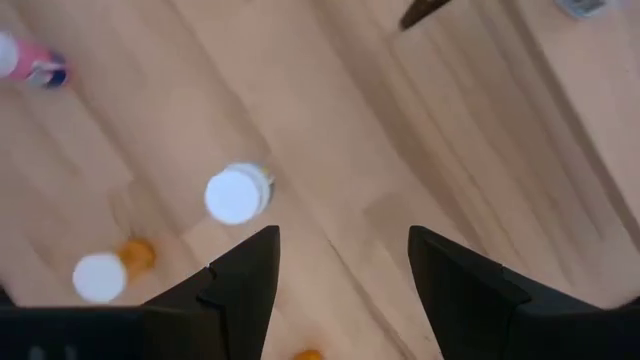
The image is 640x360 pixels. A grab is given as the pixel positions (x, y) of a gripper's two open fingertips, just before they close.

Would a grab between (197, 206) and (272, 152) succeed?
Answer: Yes

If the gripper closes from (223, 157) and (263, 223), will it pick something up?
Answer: Yes

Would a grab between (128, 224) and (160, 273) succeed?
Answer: No

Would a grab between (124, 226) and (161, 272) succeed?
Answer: No

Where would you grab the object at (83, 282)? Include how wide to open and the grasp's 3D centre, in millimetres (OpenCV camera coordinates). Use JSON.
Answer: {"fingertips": [[99, 238], [137, 294]], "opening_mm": 66, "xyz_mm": [-196, 82, 317]}

